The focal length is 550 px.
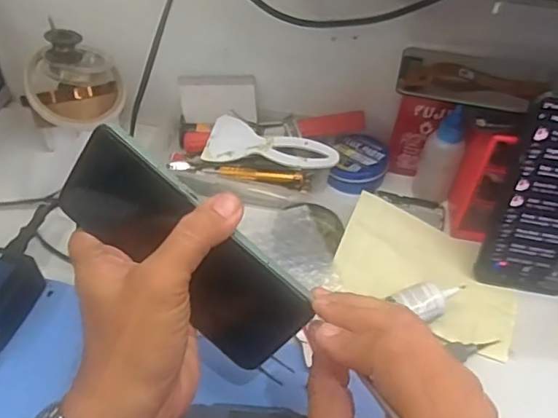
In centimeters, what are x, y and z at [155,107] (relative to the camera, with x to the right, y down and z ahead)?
(-12.4, -10.2, 55.3)

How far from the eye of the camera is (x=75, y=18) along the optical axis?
1.923 ft

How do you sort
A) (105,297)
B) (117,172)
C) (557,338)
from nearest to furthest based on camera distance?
1. (105,297)
2. (117,172)
3. (557,338)

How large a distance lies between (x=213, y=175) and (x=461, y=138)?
0.225 m

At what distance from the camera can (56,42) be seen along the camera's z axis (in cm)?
46.9

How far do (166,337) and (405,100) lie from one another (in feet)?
1.075

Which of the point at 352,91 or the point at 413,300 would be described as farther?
the point at 352,91

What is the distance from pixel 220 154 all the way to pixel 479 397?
0.337m

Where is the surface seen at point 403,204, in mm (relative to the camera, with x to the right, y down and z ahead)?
(118, -4, 522)

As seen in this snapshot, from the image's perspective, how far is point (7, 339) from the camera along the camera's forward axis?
0.395 metres

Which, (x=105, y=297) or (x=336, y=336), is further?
(x=105, y=297)

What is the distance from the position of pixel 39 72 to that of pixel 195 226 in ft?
0.963

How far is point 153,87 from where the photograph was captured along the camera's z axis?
548 mm

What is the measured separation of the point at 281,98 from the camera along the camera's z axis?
0.545 meters

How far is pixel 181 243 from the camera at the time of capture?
0.928 ft

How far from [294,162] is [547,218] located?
8.55 inches

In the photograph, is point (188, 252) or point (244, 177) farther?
point (244, 177)

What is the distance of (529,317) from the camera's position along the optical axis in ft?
1.456

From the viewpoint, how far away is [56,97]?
0.498 meters

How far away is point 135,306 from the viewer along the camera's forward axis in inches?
10.95

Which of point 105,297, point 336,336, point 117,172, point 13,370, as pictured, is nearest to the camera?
point 336,336

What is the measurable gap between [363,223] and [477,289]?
0.354 feet

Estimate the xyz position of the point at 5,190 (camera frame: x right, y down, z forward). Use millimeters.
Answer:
(-242, -16, 489)
